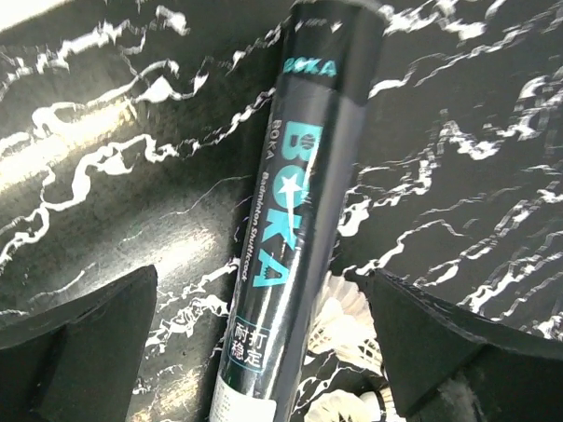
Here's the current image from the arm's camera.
[request] Cropping away the upper part of the picture bit by bit, which of the dark tube or the white shuttlecock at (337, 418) is the last to remain?
[reply] the white shuttlecock
[request] If this image were spun half a turn, would the gripper appear left of the dark tube?
[reply] no
[request] Measuring in pixels up from the bottom edge of the photo, is the dark tube at a lesser height than the white shuttlecock?
[reply] no
[request] If someone said the white shuttlecock is nearer the camera than the dark tube, would they be wrong or right?
[reply] wrong
